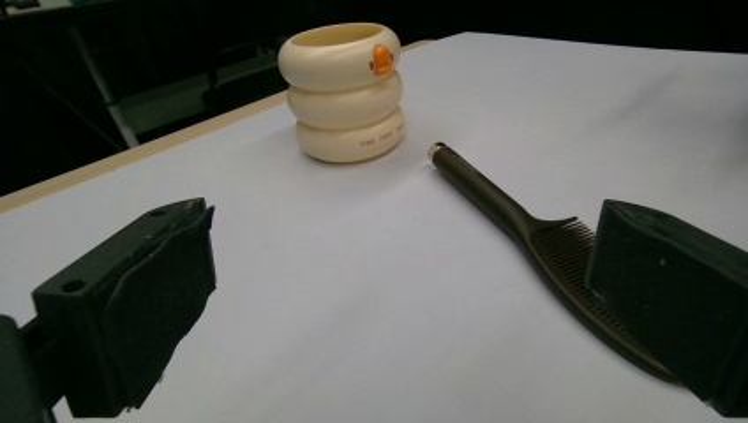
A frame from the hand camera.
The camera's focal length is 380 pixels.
If the comb were pushed sideways toward the image's nearest edge, would it go right or left? Answer: Right
Mirror the photo across its vertical centre line. From the comb, which way is the cup now, left or right? Answer: Right
If the image is covered over from the bottom upward, is the cup hidden before the comb? Answer: No
